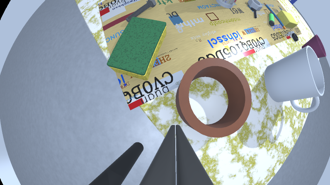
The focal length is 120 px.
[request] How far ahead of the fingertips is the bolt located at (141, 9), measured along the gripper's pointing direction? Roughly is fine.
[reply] roughly 15 centimetres
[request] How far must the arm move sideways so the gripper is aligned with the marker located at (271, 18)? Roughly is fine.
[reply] 28 centimetres to the right
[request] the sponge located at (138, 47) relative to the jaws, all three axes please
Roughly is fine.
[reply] 5 centimetres to the left, 8 centimetres up, 7 centimetres forward
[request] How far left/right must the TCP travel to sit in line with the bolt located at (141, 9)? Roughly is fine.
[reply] 6 centimetres to the left
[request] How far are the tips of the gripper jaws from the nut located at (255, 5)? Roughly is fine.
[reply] roughly 38 centimetres
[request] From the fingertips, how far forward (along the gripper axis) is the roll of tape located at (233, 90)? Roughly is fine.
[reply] roughly 5 centimetres
